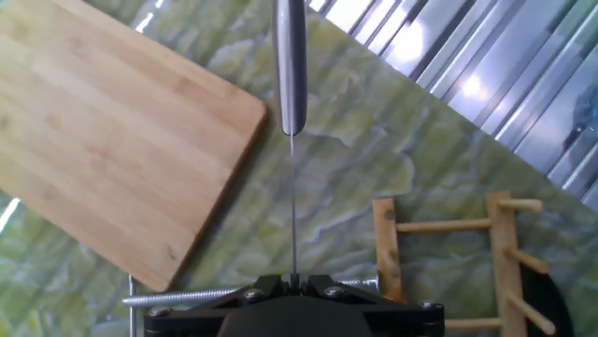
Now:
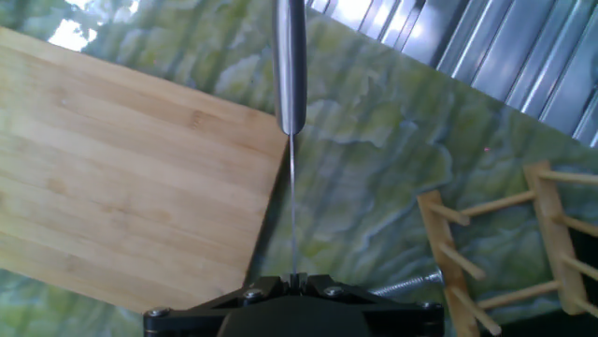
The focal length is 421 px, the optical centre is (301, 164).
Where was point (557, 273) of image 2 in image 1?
[500, 310]
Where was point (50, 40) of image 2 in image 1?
out of view
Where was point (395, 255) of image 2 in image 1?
[342, 254]
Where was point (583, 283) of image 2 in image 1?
[526, 328]
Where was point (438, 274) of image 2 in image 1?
[375, 281]
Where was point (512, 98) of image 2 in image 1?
[486, 124]
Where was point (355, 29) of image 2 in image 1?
[346, 32]
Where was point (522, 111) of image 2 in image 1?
[495, 139]
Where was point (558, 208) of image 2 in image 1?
[512, 241]
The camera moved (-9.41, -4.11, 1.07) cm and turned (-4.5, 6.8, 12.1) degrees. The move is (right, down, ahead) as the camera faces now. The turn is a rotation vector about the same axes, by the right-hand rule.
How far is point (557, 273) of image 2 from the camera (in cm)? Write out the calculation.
Same point in image 1: (500, 310)
Lens distortion: small
Corrected for the turn = (500, 310) rotated by (4.5, -6.8, -12.1) degrees = (460, 231)
Parallax in x = 460 − 557 = -97 px
Pixels from centre = 460 − 301 = 159 px
Depth = (focal length × move right − pixels from centre × move ahead) ÷ parallax = (421 × (-9.41) − 159 × 1.07) ÷ (-97) = (-3961.61 − 170.13) ÷ (-97) = -4131.74 ÷ (-97) = 42.6 cm
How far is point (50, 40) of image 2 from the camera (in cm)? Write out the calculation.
Same point in image 1: out of view, so can't triangulate
Depth ≈ 43.8 cm
